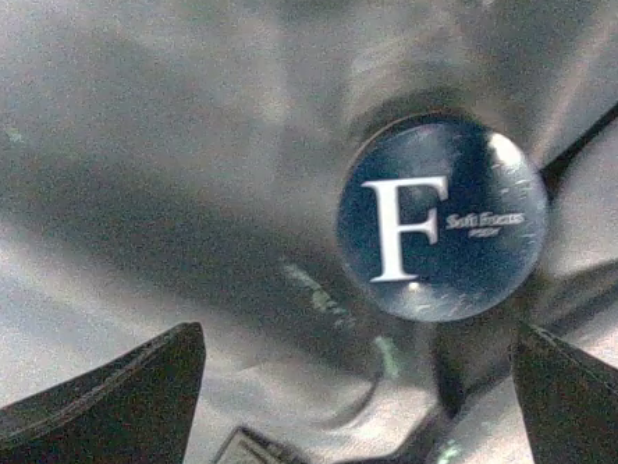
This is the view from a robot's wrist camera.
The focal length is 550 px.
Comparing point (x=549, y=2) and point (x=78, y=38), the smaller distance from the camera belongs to point (x=549, y=2).
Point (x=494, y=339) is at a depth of 17.0cm.
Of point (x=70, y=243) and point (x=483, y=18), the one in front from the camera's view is point (x=483, y=18).
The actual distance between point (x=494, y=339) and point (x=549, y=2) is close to 9.9cm.
